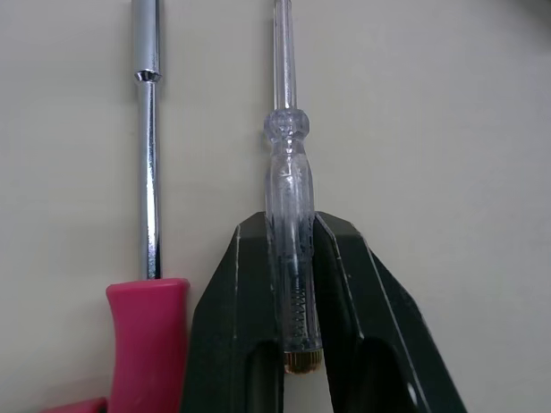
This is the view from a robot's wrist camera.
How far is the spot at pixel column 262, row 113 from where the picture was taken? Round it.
Approximately 4 inches

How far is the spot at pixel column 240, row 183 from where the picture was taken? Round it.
Approximately 4 inches

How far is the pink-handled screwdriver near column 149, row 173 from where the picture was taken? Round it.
Approximately 4 inches

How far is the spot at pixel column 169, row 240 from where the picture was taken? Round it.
Approximately 4 inches

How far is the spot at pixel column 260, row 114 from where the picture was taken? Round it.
Approximately 4 inches

